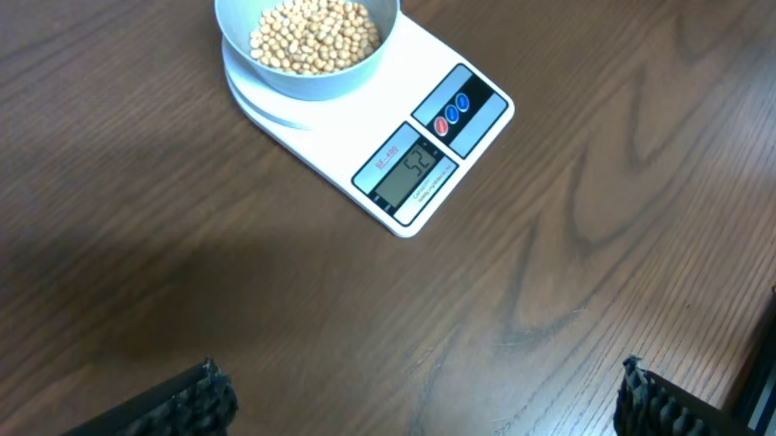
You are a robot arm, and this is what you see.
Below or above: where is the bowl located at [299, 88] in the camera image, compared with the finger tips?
above

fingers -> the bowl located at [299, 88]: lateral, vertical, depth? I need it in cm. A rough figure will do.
left: 9, up: 4, forward: 23

